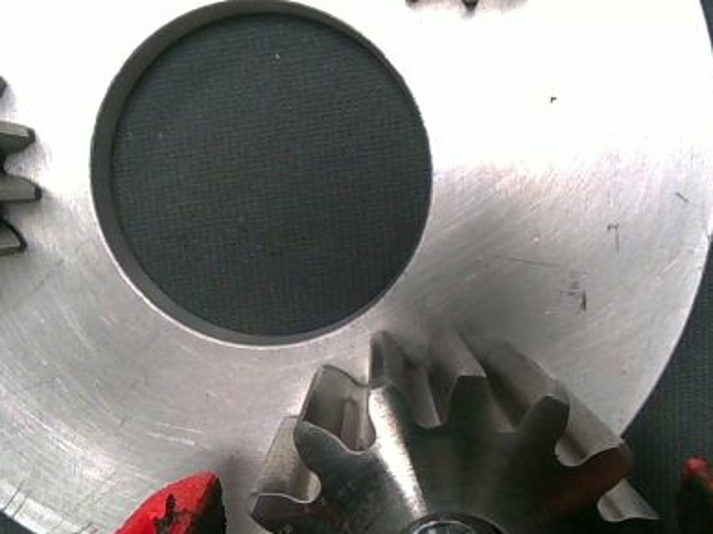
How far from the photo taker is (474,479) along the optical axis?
7.8cm

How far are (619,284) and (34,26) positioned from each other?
0.10 metres

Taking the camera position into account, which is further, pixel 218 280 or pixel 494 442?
pixel 218 280

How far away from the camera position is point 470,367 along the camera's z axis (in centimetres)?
8.0

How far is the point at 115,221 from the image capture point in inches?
4.58

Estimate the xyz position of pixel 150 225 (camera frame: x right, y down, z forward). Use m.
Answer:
(-0.034, -0.007, 0.118)

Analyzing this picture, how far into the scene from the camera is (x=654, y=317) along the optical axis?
111 mm

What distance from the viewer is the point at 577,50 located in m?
0.10

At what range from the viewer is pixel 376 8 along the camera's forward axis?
0.11m

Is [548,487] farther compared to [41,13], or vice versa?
[41,13]

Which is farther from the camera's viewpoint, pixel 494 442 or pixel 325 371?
pixel 325 371

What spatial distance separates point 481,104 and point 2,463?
0.314 feet

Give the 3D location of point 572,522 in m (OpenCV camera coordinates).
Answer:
(0.025, 0.030, 0.079)

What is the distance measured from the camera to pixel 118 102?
0.372 ft

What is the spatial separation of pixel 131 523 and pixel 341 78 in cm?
7.2

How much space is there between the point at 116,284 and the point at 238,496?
0.129ft

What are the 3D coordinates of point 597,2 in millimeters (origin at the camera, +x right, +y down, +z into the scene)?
(36, -39, 104)

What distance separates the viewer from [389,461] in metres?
0.08

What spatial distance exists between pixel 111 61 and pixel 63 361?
4.7 cm

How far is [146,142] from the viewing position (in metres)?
0.12

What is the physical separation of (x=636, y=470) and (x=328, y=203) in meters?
0.07
